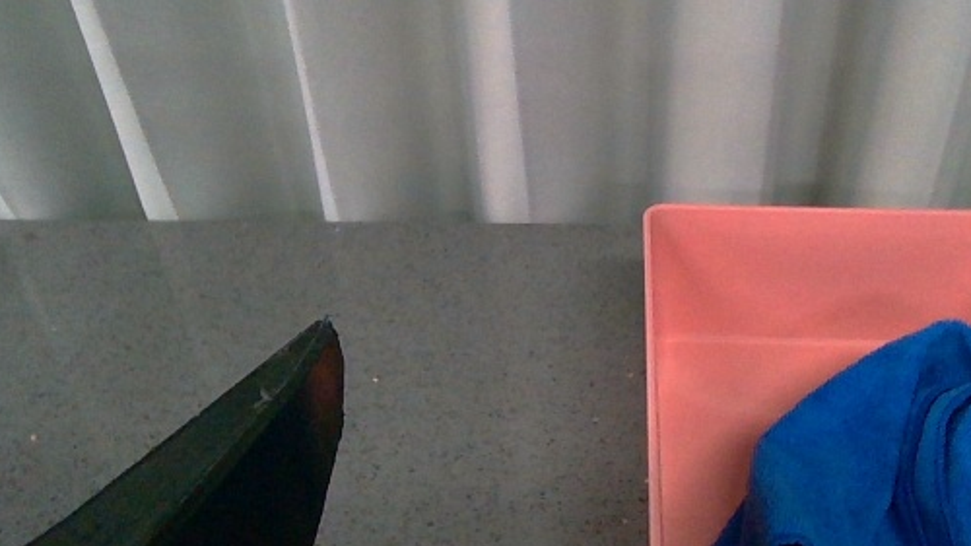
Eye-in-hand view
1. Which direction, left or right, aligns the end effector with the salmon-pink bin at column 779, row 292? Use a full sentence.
The salmon-pink bin at column 779, row 292 lies to the gripper's right.
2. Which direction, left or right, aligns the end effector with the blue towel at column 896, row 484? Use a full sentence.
The blue towel at column 896, row 484 lies to the gripper's right.
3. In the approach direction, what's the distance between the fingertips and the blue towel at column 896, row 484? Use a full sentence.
The axial distance from the jaws to the blue towel at column 896, row 484 is 172 mm.
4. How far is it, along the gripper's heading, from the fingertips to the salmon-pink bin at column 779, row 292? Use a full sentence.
The salmon-pink bin at column 779, row 292 lies ahead of the gripper tips, along the gripper axis, by 333 mm.
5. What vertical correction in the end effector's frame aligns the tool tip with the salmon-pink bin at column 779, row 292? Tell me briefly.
Go 267 mm down.
